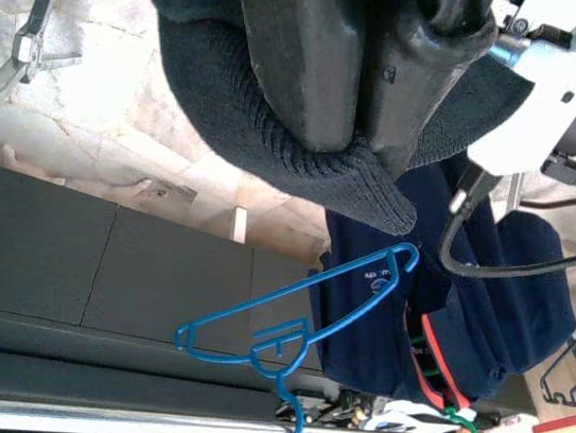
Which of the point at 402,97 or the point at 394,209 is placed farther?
the point at 394,209

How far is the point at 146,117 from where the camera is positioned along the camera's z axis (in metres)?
1.059

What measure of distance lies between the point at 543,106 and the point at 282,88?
6.78 inches

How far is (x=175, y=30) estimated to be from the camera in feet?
0.303

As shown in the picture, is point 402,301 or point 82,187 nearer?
point 402,301

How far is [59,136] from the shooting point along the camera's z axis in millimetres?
1101

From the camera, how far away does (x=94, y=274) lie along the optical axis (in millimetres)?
891

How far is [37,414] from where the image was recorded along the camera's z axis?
0.342 metres

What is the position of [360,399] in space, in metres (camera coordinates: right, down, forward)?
(0.191, 0.481, 1.112)

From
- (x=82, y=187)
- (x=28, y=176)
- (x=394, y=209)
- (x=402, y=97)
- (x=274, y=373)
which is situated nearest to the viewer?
(x=402, y=97)

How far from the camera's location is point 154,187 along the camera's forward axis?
4.077 ft

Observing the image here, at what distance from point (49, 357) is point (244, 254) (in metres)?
0.480

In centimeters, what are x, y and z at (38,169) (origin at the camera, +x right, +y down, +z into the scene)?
(-68.3, -13.1, 118.5)

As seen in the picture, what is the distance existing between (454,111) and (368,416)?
115.9 cm

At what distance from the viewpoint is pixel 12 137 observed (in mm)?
1102

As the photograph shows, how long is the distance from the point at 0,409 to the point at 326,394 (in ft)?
2.989

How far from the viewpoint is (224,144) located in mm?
91
